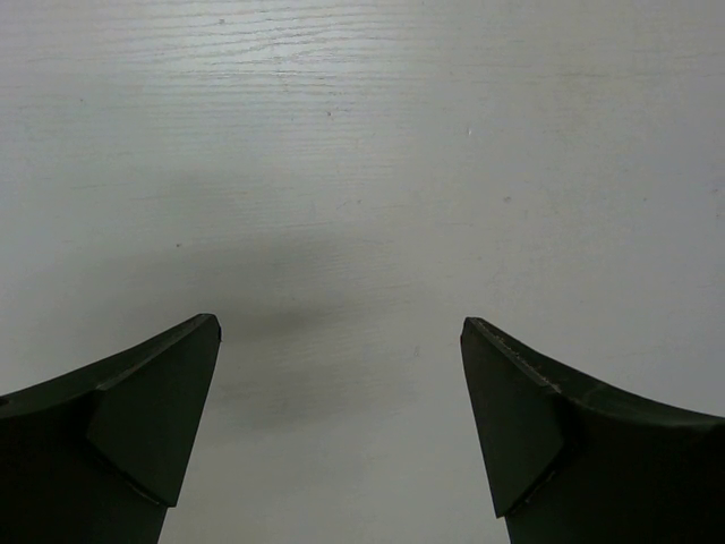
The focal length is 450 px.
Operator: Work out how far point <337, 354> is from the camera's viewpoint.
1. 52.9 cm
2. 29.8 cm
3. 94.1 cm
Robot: 2
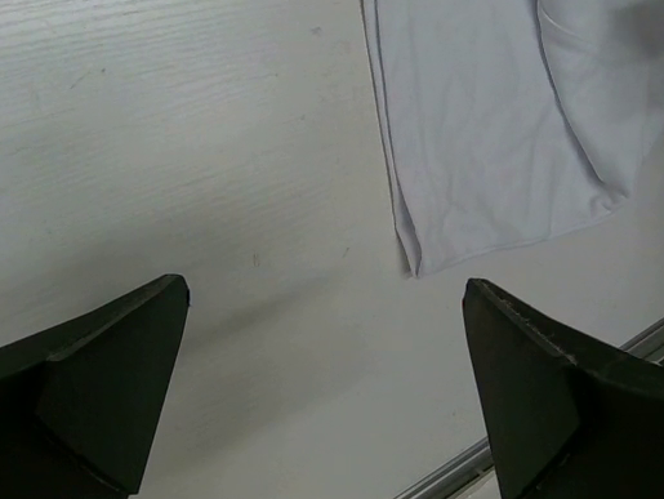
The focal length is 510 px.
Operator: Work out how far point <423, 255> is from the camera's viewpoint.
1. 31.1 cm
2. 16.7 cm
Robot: 1
